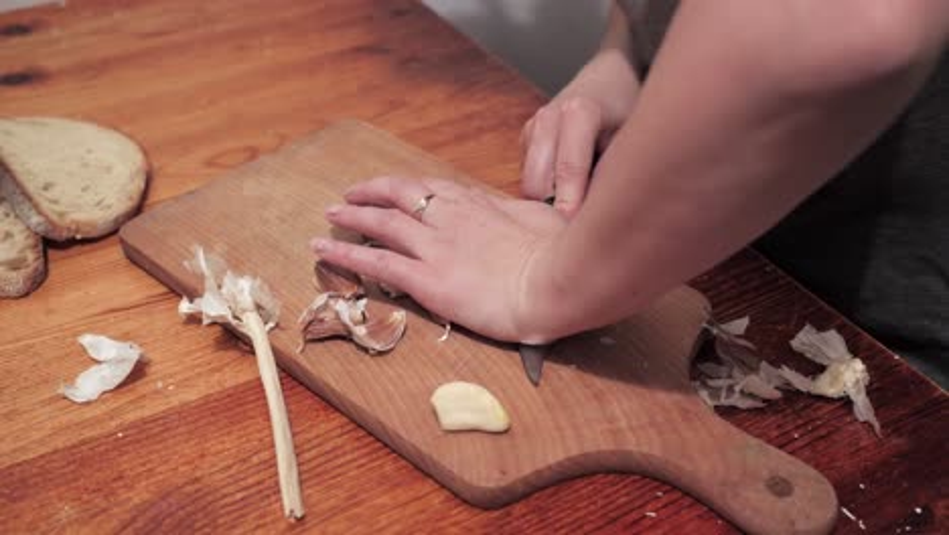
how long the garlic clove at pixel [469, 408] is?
42mm
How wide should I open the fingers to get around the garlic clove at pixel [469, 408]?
25mm
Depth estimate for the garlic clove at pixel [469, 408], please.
807mm
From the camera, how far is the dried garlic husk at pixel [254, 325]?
853mm
